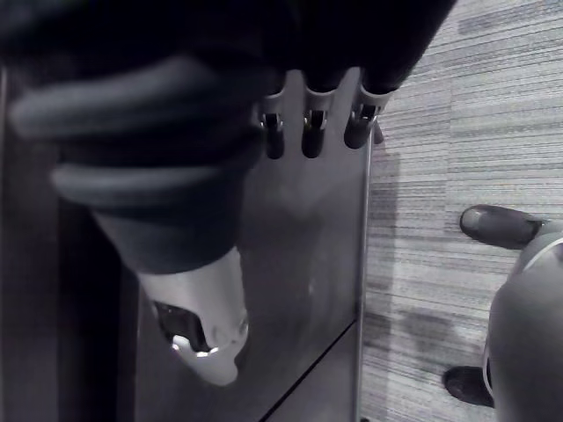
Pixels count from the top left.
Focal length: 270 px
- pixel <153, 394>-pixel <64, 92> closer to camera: Pixel <64, 92>.
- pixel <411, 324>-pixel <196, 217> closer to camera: Pixel <196, 217>.
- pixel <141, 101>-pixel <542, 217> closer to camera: Pixel <141, 101>.
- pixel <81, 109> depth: 4.3 centimeters.
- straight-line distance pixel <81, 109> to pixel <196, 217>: 2.6 centimeters.
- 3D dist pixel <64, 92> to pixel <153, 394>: 9.4 centimeters.
